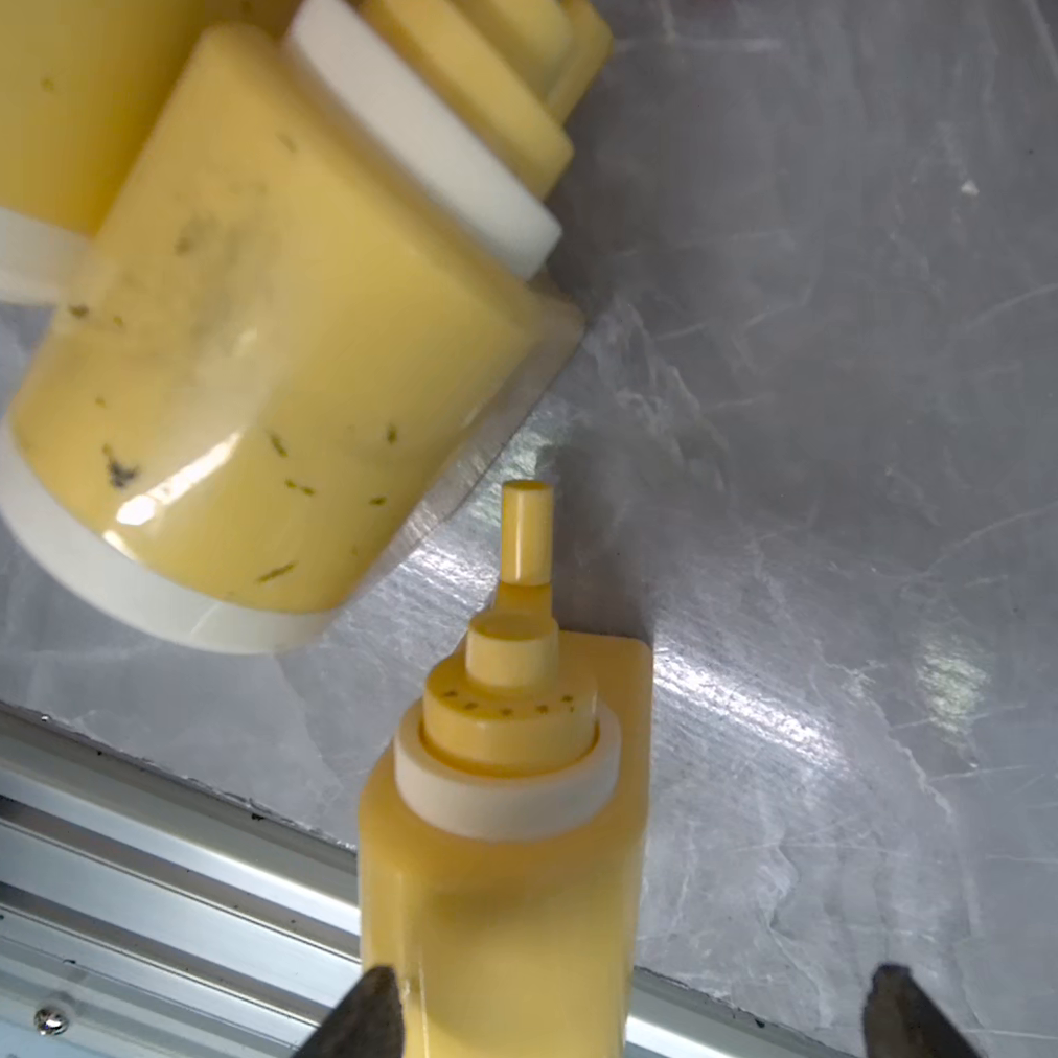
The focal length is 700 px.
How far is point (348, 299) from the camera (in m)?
0.073
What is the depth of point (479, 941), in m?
0.098
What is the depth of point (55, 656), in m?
0.184
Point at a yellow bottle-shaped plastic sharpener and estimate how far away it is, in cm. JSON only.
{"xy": [506, 795], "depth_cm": 9.8}
